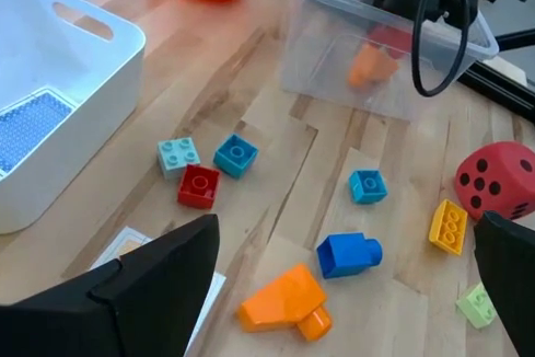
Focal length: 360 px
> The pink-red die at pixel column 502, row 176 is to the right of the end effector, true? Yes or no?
Yes
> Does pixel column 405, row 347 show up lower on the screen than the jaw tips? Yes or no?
Yes
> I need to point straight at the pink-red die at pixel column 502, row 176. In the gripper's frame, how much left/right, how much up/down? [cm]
Right by 21 cm, then down by 10 cm
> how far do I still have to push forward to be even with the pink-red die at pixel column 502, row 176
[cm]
~28 cm
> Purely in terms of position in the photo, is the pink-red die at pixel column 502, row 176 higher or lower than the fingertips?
Higher
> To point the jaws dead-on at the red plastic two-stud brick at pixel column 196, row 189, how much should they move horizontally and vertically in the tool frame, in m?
Left by 0.11 m, then down by 0.07 m
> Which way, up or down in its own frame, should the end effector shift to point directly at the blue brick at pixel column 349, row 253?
Down
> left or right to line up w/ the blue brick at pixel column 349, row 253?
Right
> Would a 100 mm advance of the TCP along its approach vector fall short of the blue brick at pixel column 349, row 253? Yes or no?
Yes
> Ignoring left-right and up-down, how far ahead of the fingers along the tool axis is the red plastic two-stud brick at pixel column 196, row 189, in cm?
~19 cm
